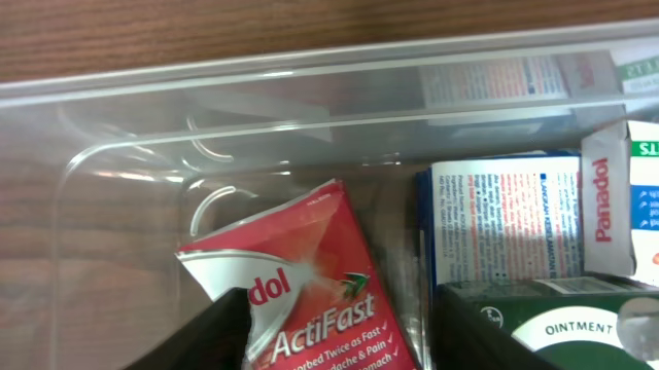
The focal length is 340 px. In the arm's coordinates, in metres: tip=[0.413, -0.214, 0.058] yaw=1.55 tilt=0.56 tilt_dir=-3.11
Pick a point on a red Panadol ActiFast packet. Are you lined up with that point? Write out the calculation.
Red Panadol ActiFast packet: pixel (289, 253)
Going straight down, the gripper lands at: (331, 288)
Gap right in the image ~ -0.015 m
Gap up in the image ~ 0.012 m
Image right, in the arm's axes = (cos(yaw), sin(yaw)) = (cos(1.55), sin(1.55)) = (0.021, 1.000)
Image up, in the arm's axes = (-sin(yaw), cos(yaw)) = (-1.000, 0.021)
Move = gap right * image right + gap up * image up = -0.015 * (0.021, 1.000) + 0.012 * (-1.000, 0.021) = (-0.012, -0.015) m
Goal = tip + move = (0.413, -0.214) + (-0.012, -0.015) = (0.401, -0.229) m
Distance to move = sqrt((-0.012)**2 + (-0.015)**2) = 0.019 m
Lined up (within 0.02 m)? 0.019 < 0.02, so yes
